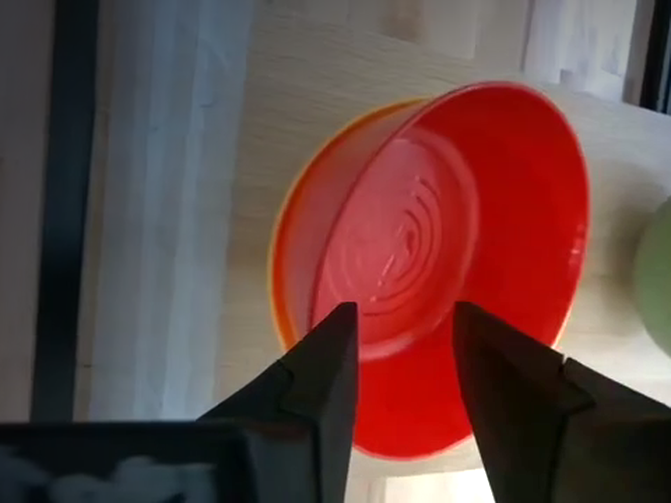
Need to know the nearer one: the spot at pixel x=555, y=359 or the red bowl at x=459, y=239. the spot at pixel x=555, y=359
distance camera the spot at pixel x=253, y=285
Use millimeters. approximately 187 millimeters
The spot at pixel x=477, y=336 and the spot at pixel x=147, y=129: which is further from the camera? the spot at pixel x=147, y=129
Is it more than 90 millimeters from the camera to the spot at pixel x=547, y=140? yep
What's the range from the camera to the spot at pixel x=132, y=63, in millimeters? approximately 166 millimeters
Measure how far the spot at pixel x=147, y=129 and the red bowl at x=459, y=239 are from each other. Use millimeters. approximately 125 millimeters
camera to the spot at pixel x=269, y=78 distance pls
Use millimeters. approximately 179 millimeters
